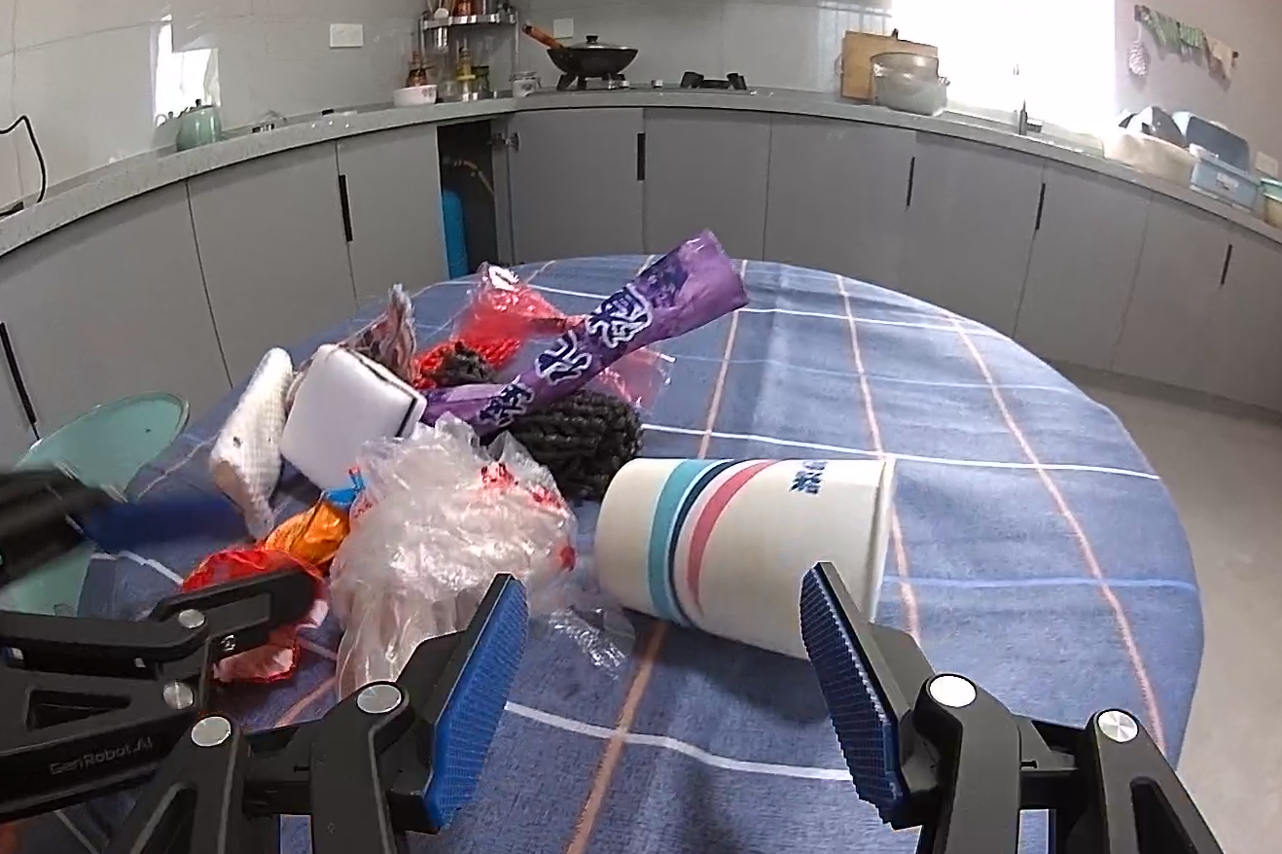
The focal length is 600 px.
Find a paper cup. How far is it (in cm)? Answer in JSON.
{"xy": [744, 551], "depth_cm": 16.1}
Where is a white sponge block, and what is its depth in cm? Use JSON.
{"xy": [350, 425], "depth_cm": 23.1}
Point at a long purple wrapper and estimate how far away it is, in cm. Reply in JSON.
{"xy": [608, 338], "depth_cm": 26.0}
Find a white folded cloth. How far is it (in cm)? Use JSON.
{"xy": [253, 425], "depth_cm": 21.9}
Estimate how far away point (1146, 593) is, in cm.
18.3
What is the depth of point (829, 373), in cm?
37.0
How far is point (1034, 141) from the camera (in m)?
1.38
